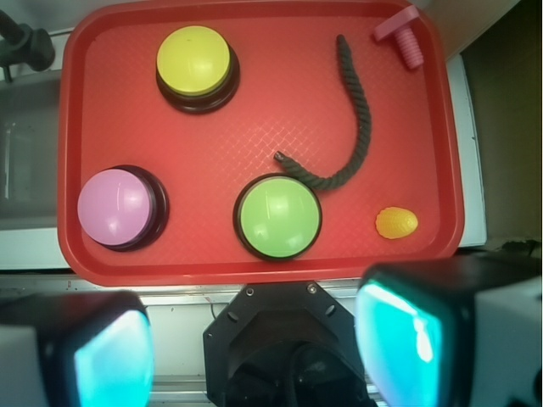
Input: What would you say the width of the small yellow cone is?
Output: about 3.9 cm
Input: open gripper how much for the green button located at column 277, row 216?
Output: about 8.0 cm
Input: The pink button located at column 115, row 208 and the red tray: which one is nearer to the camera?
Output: the pink button
